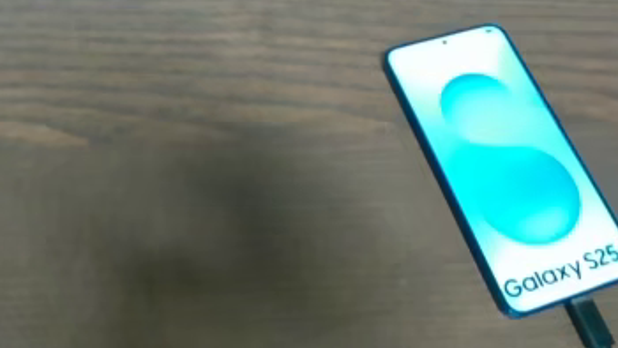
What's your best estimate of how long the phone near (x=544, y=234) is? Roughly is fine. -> 6 inches
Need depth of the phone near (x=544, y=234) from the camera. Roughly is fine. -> 11 inches
